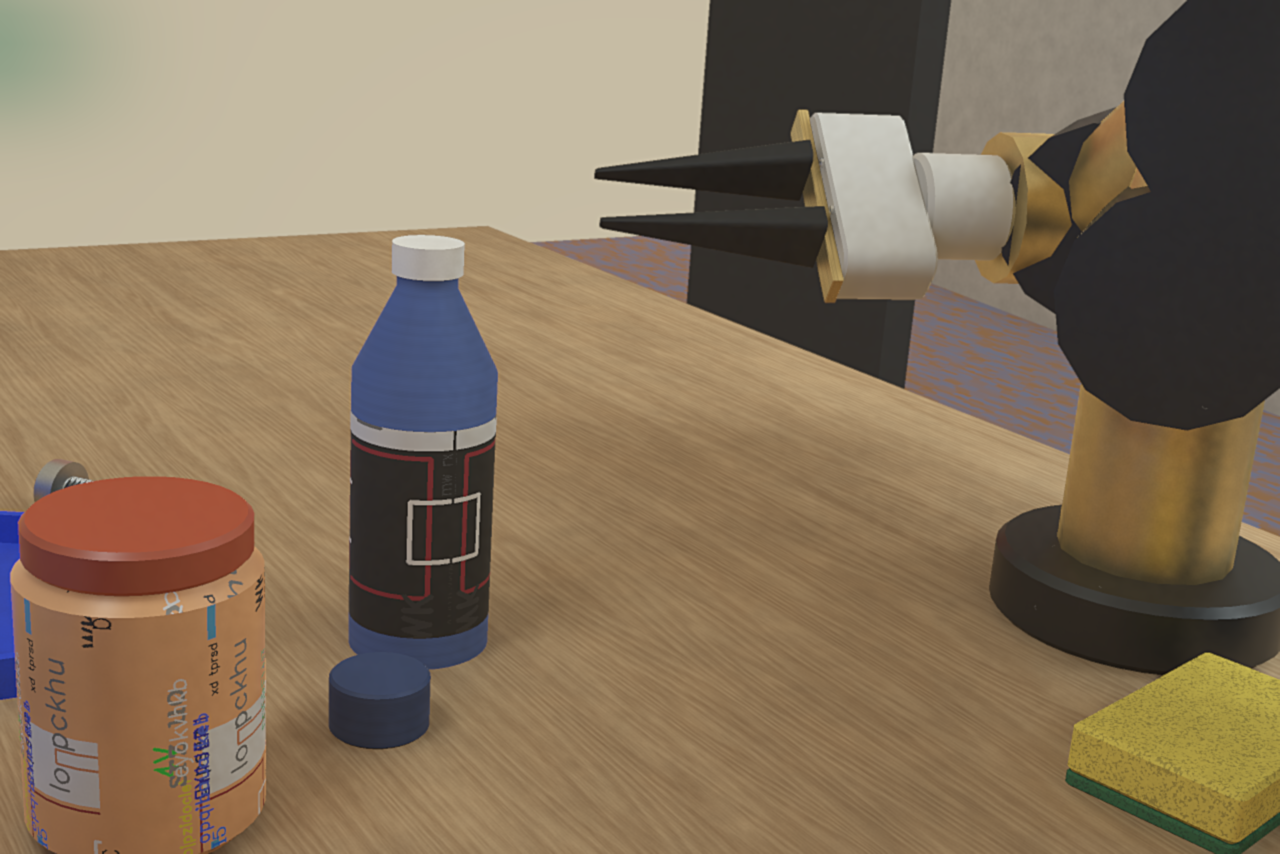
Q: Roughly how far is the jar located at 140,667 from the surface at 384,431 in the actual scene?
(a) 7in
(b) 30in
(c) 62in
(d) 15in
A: (a) 7in
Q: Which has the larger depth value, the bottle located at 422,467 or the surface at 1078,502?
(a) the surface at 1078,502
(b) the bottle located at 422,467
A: (a) the surface at 1078,502
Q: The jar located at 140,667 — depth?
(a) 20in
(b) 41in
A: (a) 20in
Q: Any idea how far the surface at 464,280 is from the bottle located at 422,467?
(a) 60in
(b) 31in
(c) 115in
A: (b) 31in
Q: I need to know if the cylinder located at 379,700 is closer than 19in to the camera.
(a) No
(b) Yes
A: (a) No
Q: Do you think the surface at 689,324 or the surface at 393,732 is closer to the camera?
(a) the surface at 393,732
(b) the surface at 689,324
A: (a) the surface at 393,732
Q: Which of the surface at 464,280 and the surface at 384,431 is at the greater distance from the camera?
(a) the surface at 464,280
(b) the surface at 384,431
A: (a) the surface at 464,280
